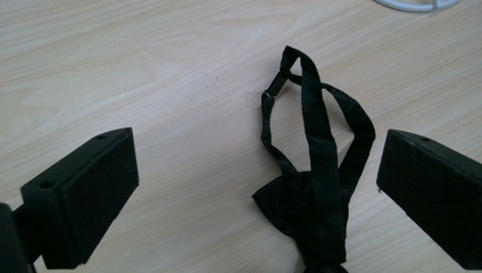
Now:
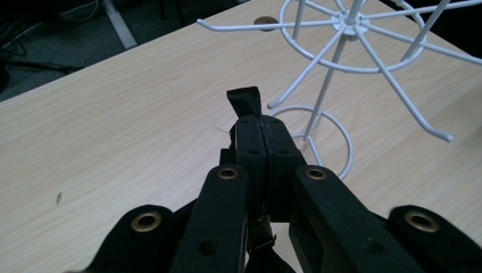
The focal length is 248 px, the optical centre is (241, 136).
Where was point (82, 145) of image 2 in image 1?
out of view
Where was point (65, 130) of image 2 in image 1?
out of view
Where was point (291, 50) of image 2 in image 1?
out of view
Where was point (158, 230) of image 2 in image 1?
on the gripper
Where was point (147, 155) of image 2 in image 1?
out of view
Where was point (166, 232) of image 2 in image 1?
on the gripper
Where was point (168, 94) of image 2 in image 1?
out of view
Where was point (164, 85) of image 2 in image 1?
out of view
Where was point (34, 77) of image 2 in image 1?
out of view
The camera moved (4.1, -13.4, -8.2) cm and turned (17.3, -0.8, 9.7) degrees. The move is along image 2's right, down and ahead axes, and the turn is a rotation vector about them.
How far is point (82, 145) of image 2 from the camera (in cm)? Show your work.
Same point in image 1: out of view, so can't triangulate
Estimated depth ≈ 35.8 cm
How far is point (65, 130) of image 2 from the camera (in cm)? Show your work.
Same point in image 1: out of view, so can't triangulate
Estimated depth ≈ 37.1 cm
